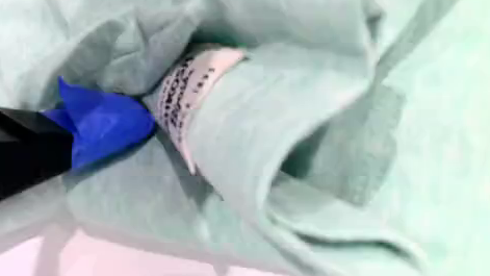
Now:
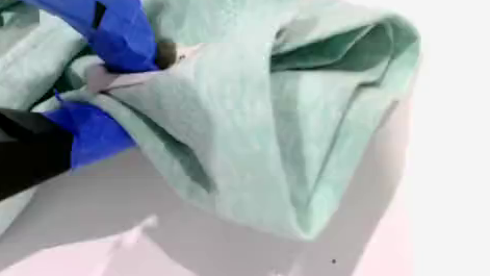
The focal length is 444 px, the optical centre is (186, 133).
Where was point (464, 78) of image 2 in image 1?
out of view
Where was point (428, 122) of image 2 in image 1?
out of view
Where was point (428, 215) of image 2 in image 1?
out of view
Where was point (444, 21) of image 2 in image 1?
out of view
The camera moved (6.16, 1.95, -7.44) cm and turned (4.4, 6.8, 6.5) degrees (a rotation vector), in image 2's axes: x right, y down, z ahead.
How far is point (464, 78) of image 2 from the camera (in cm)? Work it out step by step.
Same point in image 1: out of view, so can't triangulate
Estimated depth ≈ 12.8 cm
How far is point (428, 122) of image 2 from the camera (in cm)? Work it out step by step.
Same point in image 1: out of view, so can't triangulate
Estimated depth ≈ 12.9 cm
